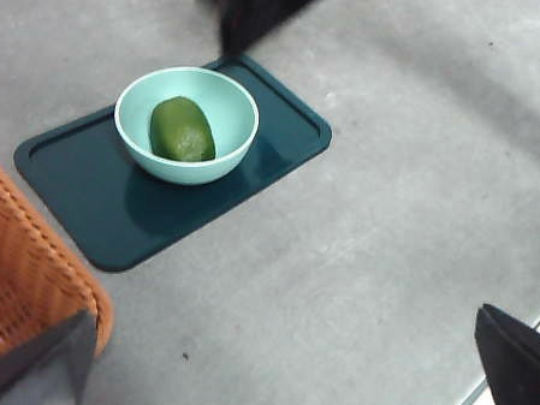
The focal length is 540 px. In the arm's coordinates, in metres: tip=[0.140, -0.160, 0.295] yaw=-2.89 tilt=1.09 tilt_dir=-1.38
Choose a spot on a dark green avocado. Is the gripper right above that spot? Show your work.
Dark green avocado: at (184, 127)
Where the gripper would land: below the picture
Gap right in the picture ≈ -0.066 m
Gap up in the picture ≈ 0.293 m
Picture right, in the arm's axes = (cos(yaw), sin(yaw)) = (cos(-2.89), sin(-2.89)) = (-0.969, -0.249)
Picture up, in the arm's axes = (-sin(yaw), cos(yaw)) = (0.249, -0.969)
Move = gap right × picture right + gap up × picture up = -0.066 × (-0.969, -0.249) + 0.293 × (0.249, -0.969) = (0.137, -0.267) m
Goal = tip + move = (0.140, -0.160) + (0.137, -0.267) = (0.277, -0.427) m
Length of the move = √(0.137² + (-0.267)²) = 0.300 m
Lined up (within 0.02 m)? 0.300 ≥ 0.02, so no
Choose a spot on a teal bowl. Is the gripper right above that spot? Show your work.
Teal bowl: at (241, 120)
Where the gripper would land: below the picture
Gap right in the picture ≈ -0.018 m
Gap up in the picture ≈ 0.322 m
Picture right, in the arm's axes = (cos(yaw), sin(yaw)) = (cos(-2.89), sin(-2.89)) = (-0.969, -0.249)
Picture up, in the arm's axes = (-sin(yaw), cos(yaw)) = (0.249, -0.969)
Move = gap right × picture right + gap up × picture up = -0.018 × (-0.969, -0.249) + 0.322 × (0.249, -0.969) = (0.098, -0.308) m
Goal = tip + move = (0.140, -0.160) + (0.098, -0.308) = (0.238, -0.468) m
Length of the move = √(0.098² + (-0.308)²) = 0.323 m
Lined up (within 0.02 m)? 0.323 ≥ 0.02, so no
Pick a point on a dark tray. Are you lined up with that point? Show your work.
Dark tray: at (279, 143)
Where the gripper would land: below the picture
Gap right in the picture ≈ 0.020 m
Gap up in the picture ≈ 0.337 m
Picture right, in the arm's axes = (cos(yaw), sin(yaw)) = (cos(-2.89), sin(-2.89)) = (-0.969, -0.249)
Picture up, in the arm's axes = (-sin(yaw), cos(yaw)) = (0.249, -0.969)
Move = gap right × picture right + gap up × picture up = 0.020 × (-0.969, -0.249) + 0.337 × (0.249, -0.969) = (0.065, -0.332) m
Goal = tip + move = (0.140, -0.160) + (0.065, -0.332) = (0.205, -0.492) m
Length of the move = √(0.065² + (-0.332)²) = 0.338 m
Lined up (within 0.02 m)? 0.338 ≥ 0.02, so no
